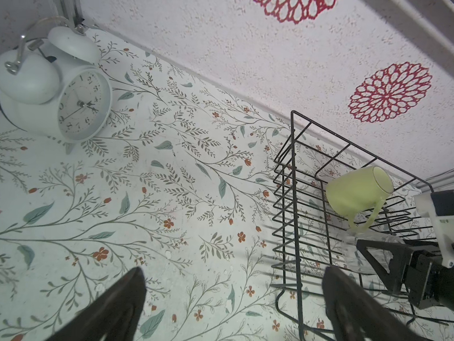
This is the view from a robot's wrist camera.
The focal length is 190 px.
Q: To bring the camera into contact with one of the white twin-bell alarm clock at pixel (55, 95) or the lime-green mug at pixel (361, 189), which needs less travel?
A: The white twin-bell alarm clock.
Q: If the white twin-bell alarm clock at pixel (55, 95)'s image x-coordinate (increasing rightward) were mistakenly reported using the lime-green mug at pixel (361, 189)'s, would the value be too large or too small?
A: Too large.
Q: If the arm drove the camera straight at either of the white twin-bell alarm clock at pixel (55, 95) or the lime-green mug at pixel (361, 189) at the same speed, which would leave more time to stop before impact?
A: The lime-green mug.
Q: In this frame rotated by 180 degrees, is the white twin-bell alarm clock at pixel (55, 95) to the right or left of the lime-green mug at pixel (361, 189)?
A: Right.
